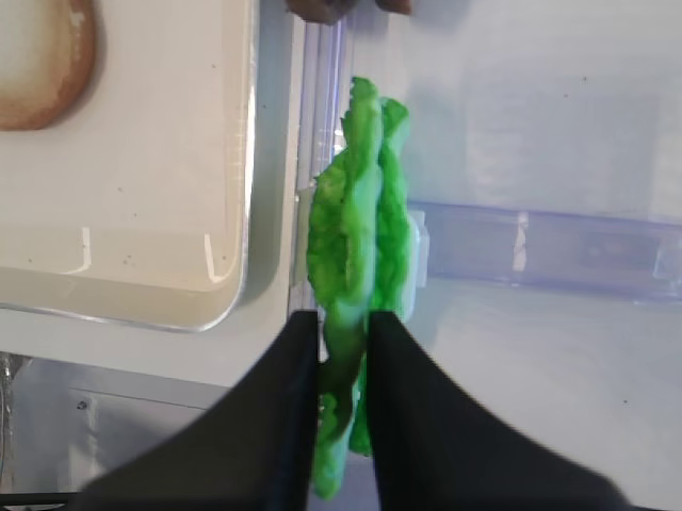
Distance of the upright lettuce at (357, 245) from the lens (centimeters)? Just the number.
11.5
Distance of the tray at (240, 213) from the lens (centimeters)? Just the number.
24.1
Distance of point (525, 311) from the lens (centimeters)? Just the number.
23.3
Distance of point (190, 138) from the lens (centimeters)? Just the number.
24.1
